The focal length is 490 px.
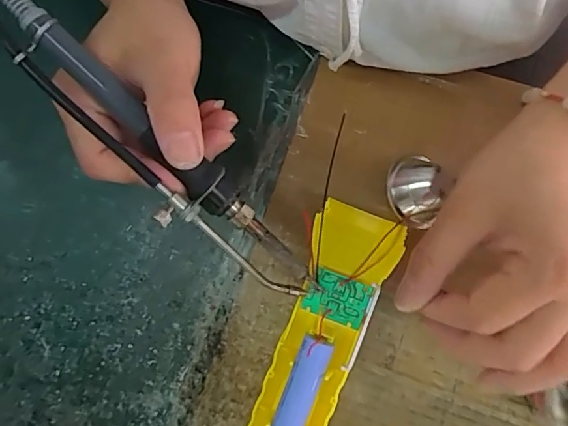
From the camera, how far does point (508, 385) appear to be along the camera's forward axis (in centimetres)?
23.1

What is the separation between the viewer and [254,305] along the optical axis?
302mm

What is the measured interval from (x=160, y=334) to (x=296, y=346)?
8.7 centimetres

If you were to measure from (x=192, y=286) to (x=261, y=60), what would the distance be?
15.2cm

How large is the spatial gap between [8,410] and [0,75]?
0.689 ft

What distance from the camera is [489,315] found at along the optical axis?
8.04 inches

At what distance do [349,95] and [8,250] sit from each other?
0.23 meters

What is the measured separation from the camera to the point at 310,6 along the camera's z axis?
24.2 centimetres

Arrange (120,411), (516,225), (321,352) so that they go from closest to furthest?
1. (516,225)
2. (321,352)
3. (120,411)

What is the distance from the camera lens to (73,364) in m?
0.31

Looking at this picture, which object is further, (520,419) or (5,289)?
(5,289)

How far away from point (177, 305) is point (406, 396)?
14.7 cm

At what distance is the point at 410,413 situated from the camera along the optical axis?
0.29m

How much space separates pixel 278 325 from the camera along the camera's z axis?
0.30 meters

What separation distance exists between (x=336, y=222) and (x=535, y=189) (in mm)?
109

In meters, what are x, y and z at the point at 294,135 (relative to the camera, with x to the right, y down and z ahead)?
(0.007, -0.050, 0.310)

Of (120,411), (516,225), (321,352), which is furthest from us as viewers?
(120,411)

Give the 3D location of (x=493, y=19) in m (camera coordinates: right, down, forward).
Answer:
(0.104, -0.096, 0.230)

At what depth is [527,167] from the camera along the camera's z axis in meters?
0.20

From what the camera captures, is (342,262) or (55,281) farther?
(55,281)

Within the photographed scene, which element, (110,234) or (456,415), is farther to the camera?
(110,234)

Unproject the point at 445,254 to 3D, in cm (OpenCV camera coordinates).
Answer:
(7.3, 1.8, 21.9)

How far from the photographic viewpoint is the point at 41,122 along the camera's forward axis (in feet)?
1.07
